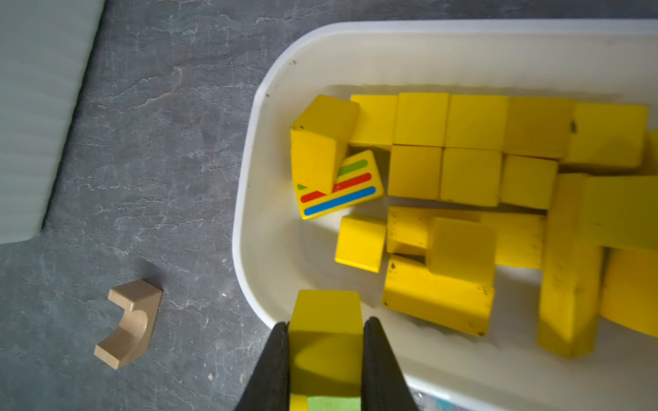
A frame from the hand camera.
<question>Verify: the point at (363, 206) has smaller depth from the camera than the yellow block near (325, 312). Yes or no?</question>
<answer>No</answer>
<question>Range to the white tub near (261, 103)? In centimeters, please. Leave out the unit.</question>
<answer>15.7</answer>
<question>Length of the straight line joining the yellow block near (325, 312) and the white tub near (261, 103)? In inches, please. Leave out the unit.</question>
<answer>4.8</answer>
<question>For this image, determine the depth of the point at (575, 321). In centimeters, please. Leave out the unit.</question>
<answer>14.3</answer>
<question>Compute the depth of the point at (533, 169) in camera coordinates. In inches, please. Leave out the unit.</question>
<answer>5.9</answer>
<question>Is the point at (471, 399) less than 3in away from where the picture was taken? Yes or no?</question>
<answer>No</answer>
